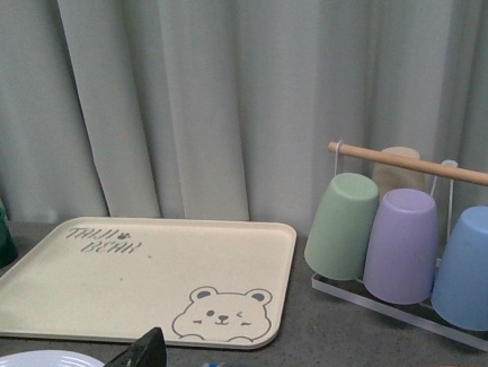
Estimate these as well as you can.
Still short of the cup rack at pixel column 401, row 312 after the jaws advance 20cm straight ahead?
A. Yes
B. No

A

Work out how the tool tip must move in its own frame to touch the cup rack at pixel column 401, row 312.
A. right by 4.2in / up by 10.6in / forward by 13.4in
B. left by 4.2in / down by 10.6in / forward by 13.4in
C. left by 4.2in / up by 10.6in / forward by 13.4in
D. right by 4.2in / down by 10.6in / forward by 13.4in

D

